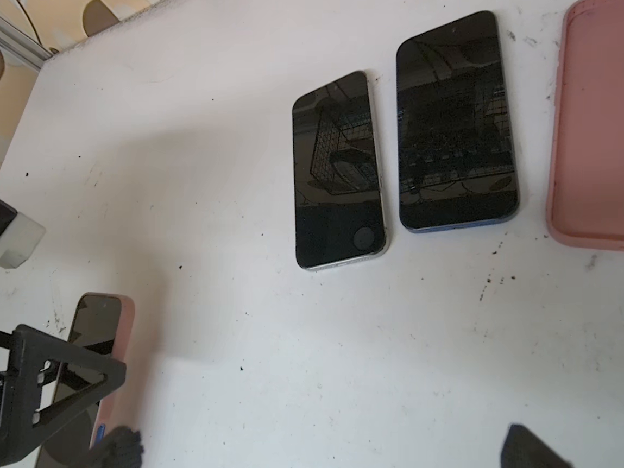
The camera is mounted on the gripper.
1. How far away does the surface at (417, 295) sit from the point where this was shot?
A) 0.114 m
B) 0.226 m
B)
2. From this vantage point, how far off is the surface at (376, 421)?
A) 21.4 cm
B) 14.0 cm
A)
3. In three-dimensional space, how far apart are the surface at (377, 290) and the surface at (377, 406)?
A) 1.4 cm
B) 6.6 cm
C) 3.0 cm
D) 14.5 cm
B)
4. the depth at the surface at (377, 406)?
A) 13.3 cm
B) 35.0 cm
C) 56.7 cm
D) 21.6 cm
D)
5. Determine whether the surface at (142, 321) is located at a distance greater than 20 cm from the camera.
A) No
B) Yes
B)
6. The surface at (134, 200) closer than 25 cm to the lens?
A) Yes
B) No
B)
